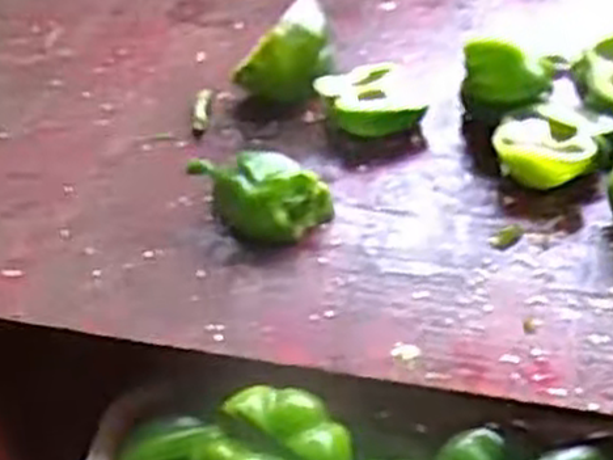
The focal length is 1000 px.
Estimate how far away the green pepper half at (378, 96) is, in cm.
77.7
